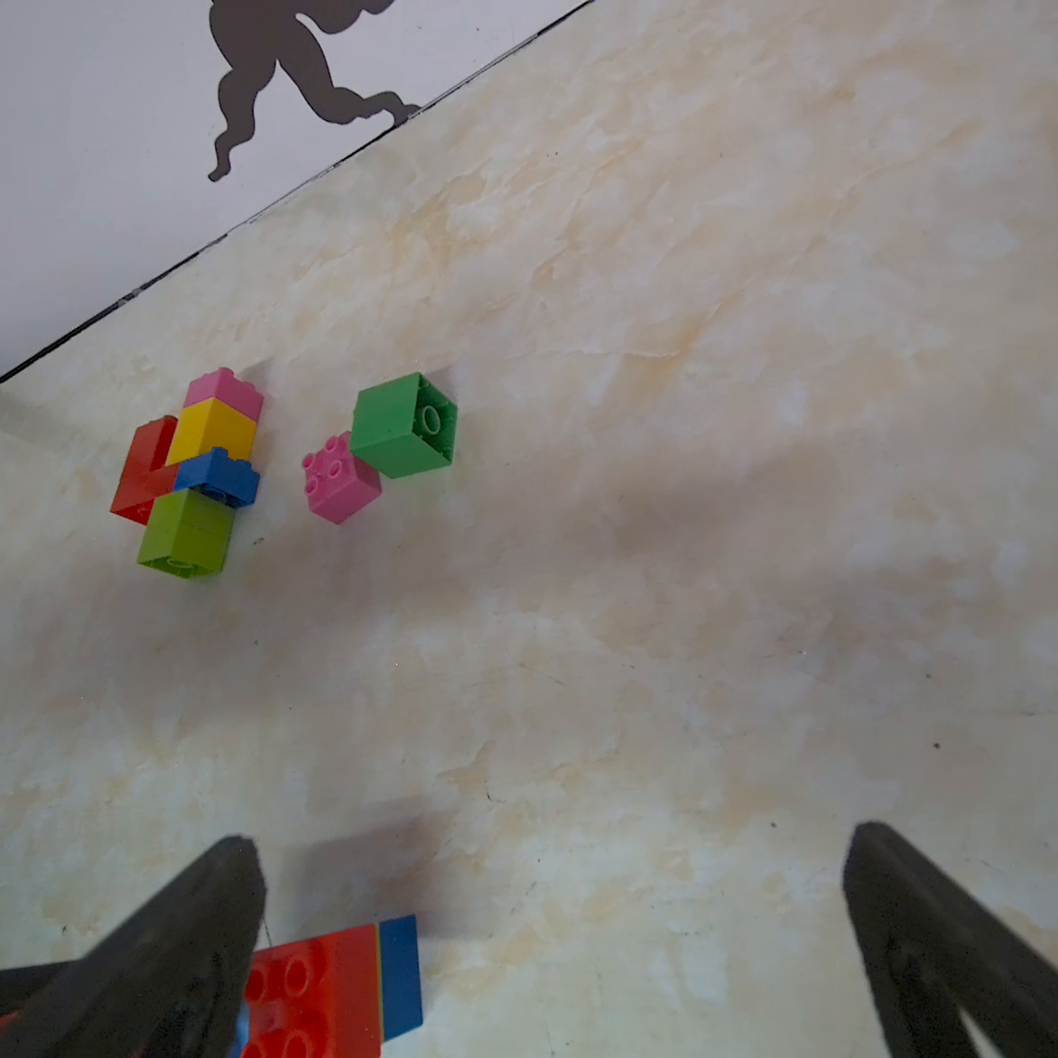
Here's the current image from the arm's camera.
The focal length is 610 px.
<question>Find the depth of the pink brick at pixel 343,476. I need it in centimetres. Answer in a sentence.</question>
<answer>The camera is separated from the pink brick at pixel 343,476 by 30.3 centimetres.</answer>
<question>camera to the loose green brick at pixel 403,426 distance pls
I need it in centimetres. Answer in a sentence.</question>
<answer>The loose green brick at pixel 403,426 lies at roughly 28.0 centimetres from the camera.</answer>
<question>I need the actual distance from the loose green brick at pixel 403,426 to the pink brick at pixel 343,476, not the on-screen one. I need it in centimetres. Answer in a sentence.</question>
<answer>The straight-line distance between the loose green brick at pixel 403,426 and the pink brick at pixel 343,476 is 4.6 centimetres.</answer>
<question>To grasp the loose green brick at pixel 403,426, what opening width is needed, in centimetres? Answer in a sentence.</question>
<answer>The span of the loose green brick at pixel 403,426 from edge to edge is 5.4 centimetres.</answer>
